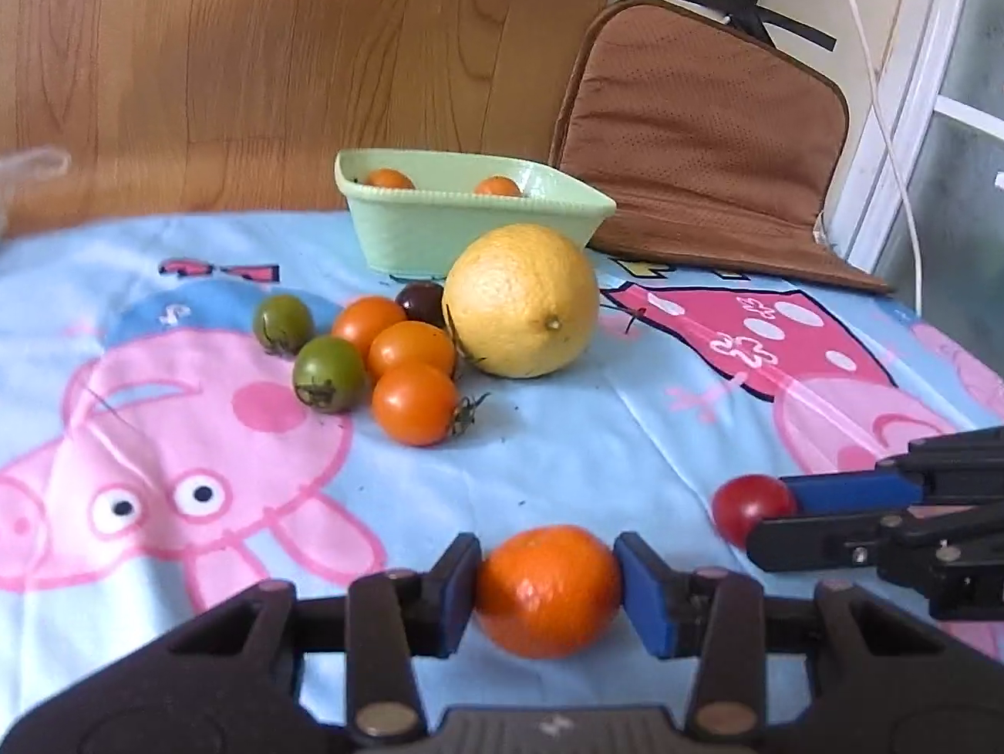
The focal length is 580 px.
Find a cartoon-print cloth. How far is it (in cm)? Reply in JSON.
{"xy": [123, 462], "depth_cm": 15.9}
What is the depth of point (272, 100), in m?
0.383
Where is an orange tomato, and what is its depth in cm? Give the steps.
Pixel: (402, 344)
Opposite edges: (369, 349), (454, 347)
Size in pixels = sqrt((454 - 369)^2 + (349 - 347)^2) = 85 px
Physical size: about 3.4 cm
Depth = focal length * physical size / size in pixels = 580 * 3.4 / 85 = 23.2 cm
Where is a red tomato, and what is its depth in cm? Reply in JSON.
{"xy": [749, 501], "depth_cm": 18.6}
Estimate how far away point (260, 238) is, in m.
0.344
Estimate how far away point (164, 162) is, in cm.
36.9
